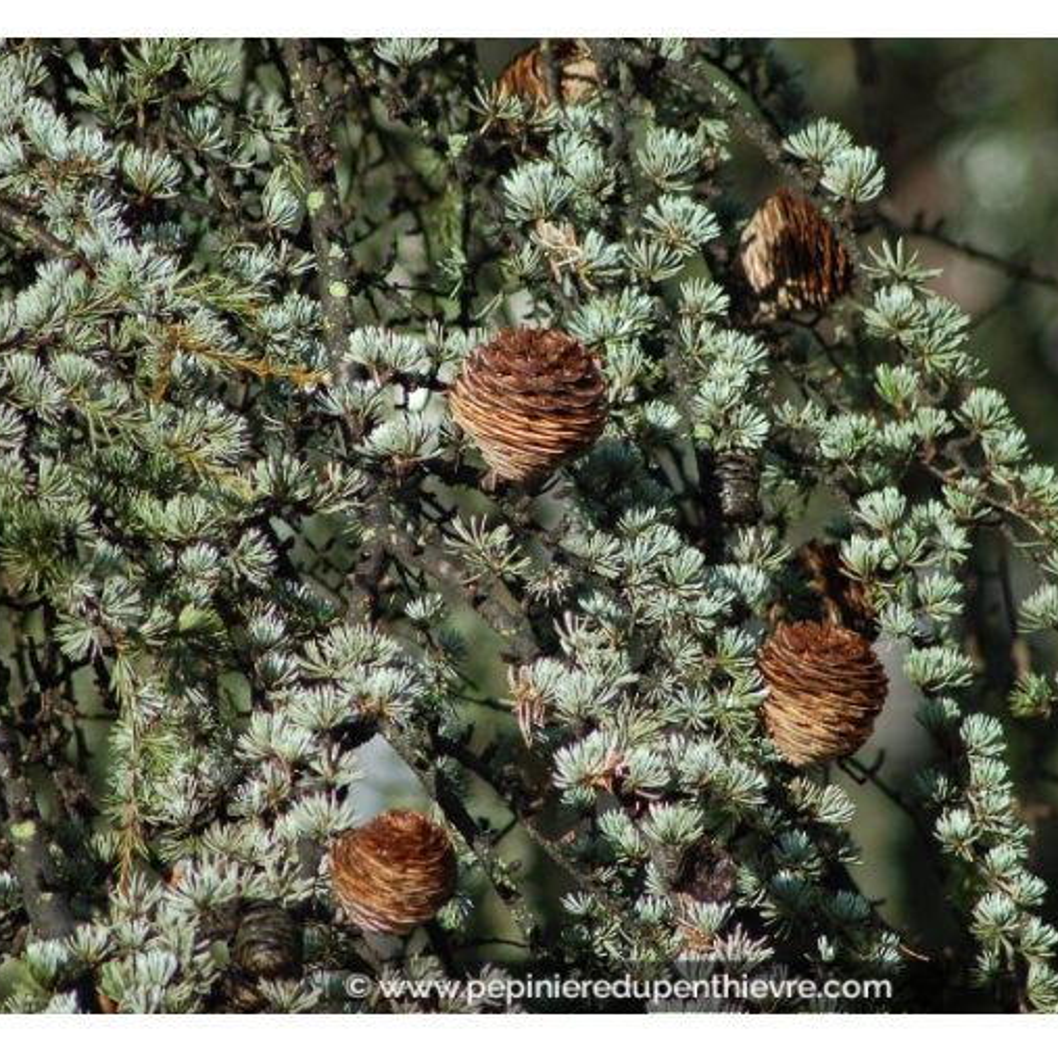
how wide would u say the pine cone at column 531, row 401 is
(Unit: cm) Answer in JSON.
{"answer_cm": 5.0}

